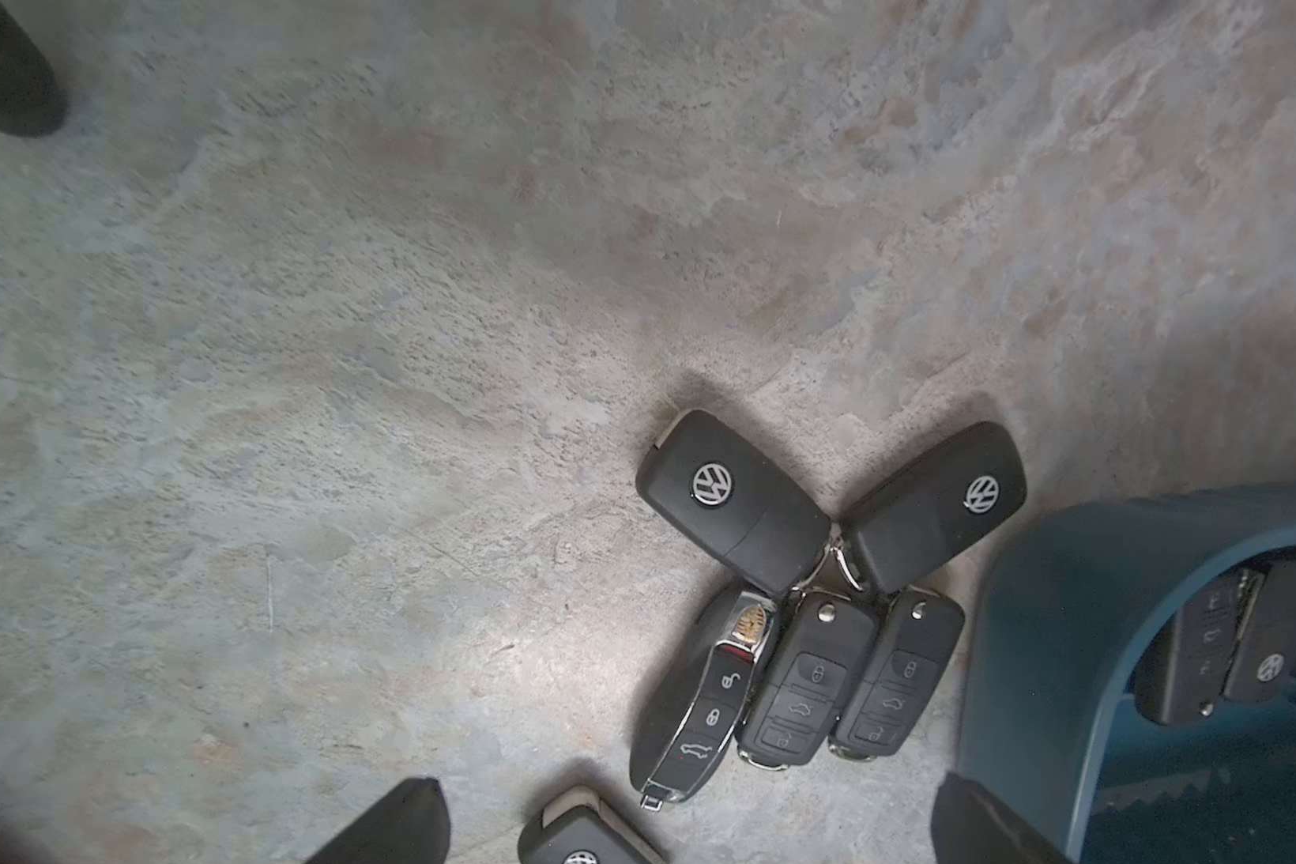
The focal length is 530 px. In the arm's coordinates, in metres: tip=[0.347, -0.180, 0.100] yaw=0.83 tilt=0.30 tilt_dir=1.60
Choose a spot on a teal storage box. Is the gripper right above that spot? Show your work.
Teal storage box: at (1273, 824)
Spot straight below the gripper: (635, 588)
Gap right in the image ≈ 0.296 m
Gap up in the image ≈ -0.134 m
Image right, in the arm's axes = (cos(yaw), sin(yaw)) = (cos(0.83), sin(0.83)) = (0.675, 0.738)
Image up, in the arm's axes = (-sin(yaw), cos(yaw)) = (-0.738, 0.675)
Move = gap right × image right + gap up × image up = 0.296 × (0.675, 0.738) + (-0.134) × (-0.738, 0.675) = (0.299, 0.128) m
Target = tip + move = (0.347, -0.180) + (0.299, 0.128) = (0.646, -0.052) m
Length of the move = √(0.299² + 0.128²) = 0.325 m
Lined up (within 0.02 m)? 0.325 ≥ 0.02, so no
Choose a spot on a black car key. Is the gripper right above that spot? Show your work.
Black car key: at (709, 482)
Spot straight below the gripper: (635, 588)
Gap right in the image ≈ 0.021 m
Gap up in the image ≈ 0.037 m
Image right, in the arm's axes = (cos(yaw), sin(yaw)) = (cos(0.83), sin(0.83)) = (0.675, 0.738)
Image up, in the arm's axes = (-sin(yaw), cos(yaw)) = (-0.738, 0.675)
Move = gap right × image right + gap up × image up = 0.021 × (0.675, 0.738) + 0.037 × (-0.738, 0.675) = (-0.013, 0.040) m
Target = tip + move = (0.347, -0.180) + (-0.013, 0.040) = (0.334, -0.140) m
Length of the move = √((-0.013)² + 0.040²) = 0.042 m
Lined up (within 0.02 m)? 0.042 ≥ 0.02, so no
